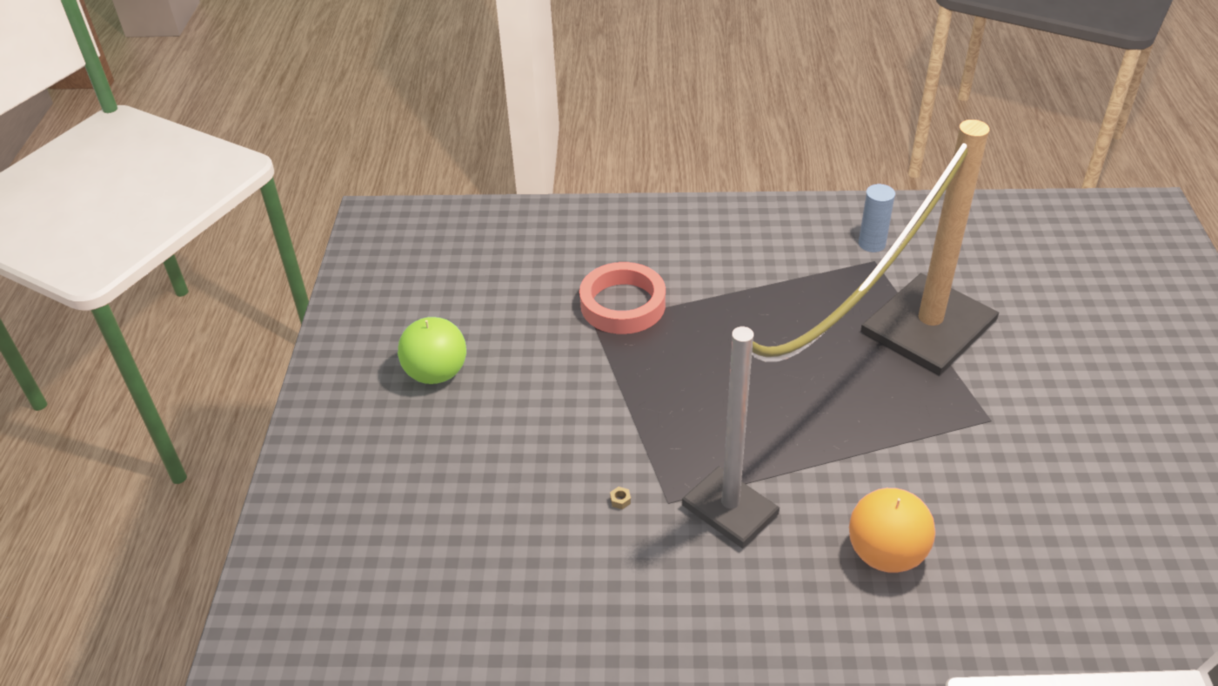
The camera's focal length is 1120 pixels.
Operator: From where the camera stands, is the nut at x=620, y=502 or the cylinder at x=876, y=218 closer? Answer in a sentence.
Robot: The nut is nearer.
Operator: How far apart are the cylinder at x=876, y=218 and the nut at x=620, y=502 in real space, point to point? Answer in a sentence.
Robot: My estimate is 51 cm.
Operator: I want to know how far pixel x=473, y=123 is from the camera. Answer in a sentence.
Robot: The camera is 288 cm from pixel x=473, y=123.
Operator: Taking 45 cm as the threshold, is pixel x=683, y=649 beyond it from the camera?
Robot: Yes.
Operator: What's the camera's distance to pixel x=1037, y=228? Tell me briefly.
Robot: About 144 cm.
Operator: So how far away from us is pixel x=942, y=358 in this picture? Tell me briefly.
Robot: Roughly 126 cm from the viewpoint.
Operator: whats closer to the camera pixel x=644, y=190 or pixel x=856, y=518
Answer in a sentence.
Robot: Pixel x=856, y=518 is the nearer one.
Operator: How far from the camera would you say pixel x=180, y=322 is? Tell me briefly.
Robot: About 237 cm from the camera.
